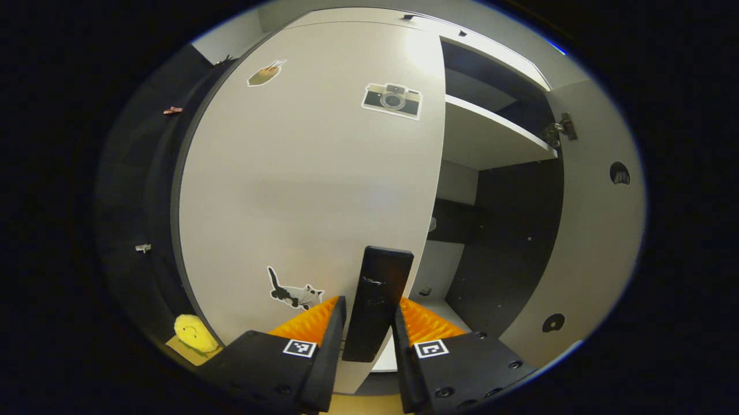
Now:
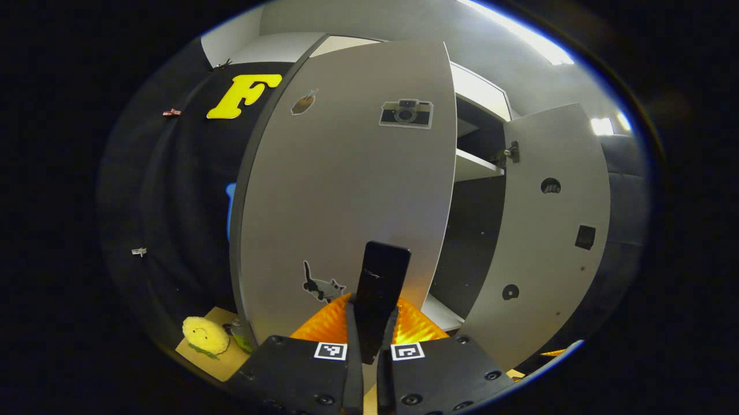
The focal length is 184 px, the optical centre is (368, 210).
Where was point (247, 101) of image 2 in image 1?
hidden
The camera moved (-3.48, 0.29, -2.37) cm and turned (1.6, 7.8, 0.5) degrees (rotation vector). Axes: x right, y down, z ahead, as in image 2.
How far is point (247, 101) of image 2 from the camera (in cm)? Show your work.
In image 1: hidden, so can't triangulate
Depth by eye ≈ 17.9 cm
